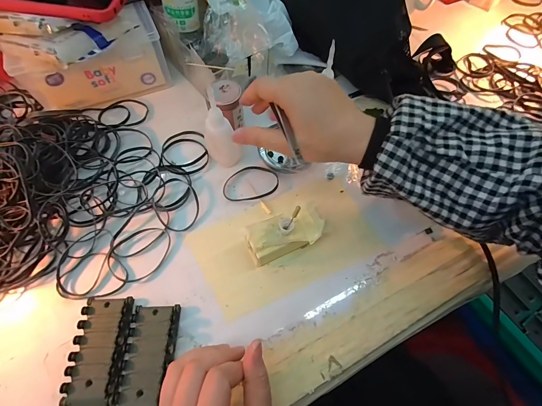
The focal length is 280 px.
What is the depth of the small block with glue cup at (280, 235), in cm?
30.5
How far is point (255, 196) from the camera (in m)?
0.355
